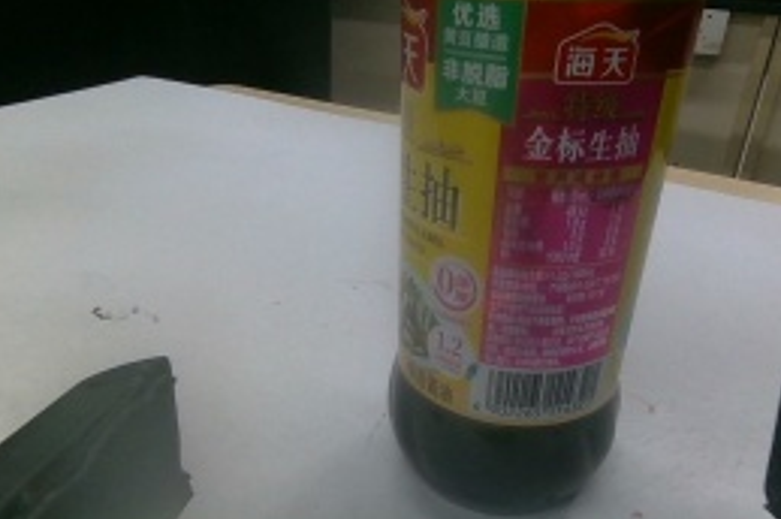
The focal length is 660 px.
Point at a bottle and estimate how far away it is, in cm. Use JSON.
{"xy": [520, 236], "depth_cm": 13.3}
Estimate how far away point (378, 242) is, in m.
0.328
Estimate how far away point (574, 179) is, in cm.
12.6
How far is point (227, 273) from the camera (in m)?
0.298
